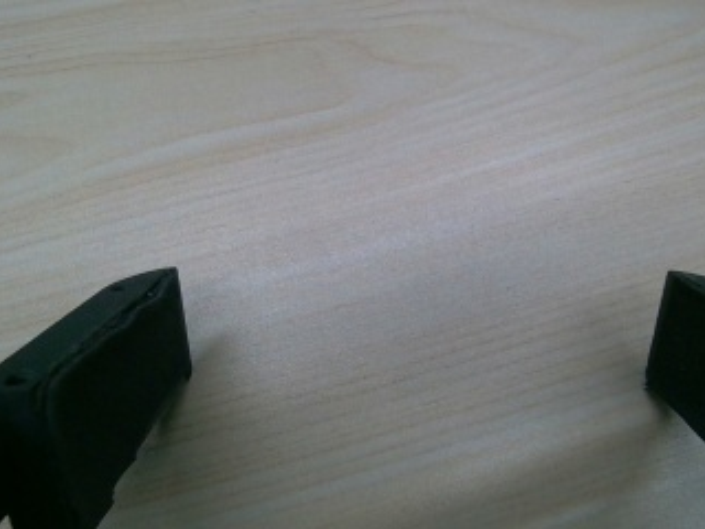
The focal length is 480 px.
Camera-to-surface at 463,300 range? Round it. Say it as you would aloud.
Four inches
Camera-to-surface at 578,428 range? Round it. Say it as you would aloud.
Four inches
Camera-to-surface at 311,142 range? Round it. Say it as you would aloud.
Five inches
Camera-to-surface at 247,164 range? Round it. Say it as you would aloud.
Five inches
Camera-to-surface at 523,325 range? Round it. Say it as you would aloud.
Four inches
